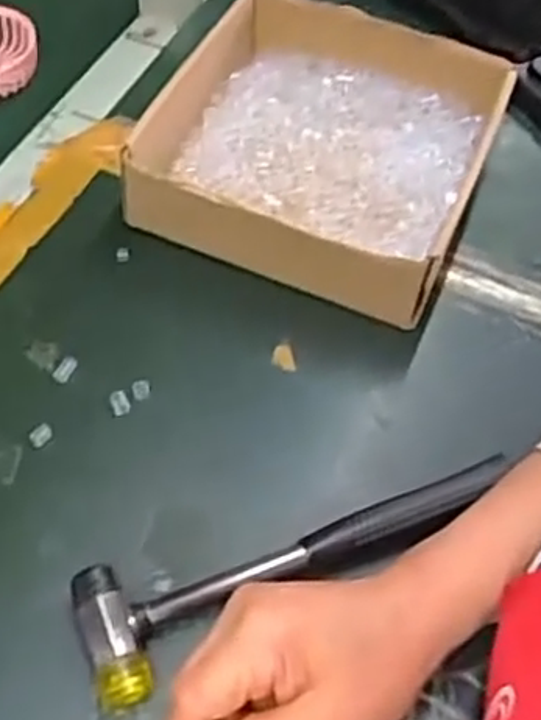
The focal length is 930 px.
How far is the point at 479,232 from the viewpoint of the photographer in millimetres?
606

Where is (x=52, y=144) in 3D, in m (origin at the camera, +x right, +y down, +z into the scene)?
(-0.155, -0.153, 0.650)

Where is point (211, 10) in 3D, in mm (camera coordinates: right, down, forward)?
(-49, -288, 740)

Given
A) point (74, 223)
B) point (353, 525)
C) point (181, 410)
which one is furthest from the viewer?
point (74, 223)

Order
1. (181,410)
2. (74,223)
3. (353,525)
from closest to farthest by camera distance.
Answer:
1. (353,525)
2. (181,410)
3. (74,223)

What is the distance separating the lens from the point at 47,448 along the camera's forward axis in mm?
519

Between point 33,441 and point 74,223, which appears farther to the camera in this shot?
point 74,223

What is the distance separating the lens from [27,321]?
0.556 metres

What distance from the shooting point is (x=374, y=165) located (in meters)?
0.627

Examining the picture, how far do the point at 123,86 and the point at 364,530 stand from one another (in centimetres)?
38.7

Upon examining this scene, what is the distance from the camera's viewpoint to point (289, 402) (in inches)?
21.54

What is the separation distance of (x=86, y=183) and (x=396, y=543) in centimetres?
31.4

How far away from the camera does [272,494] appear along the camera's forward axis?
51.2 centimetres

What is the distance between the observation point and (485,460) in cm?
51.8

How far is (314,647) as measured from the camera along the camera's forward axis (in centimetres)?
40.2

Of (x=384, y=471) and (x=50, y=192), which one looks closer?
(x=384, y=471)

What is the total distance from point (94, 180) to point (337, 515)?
0.286 metres

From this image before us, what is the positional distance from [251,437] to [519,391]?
160 millimetres

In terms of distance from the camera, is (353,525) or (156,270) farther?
(156,270)

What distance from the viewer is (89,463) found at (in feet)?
1.699

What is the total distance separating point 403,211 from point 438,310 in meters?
0.072

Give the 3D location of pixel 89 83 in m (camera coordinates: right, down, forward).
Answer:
(-0.137, -0.209, 0.688)

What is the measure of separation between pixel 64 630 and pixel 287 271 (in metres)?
0.237
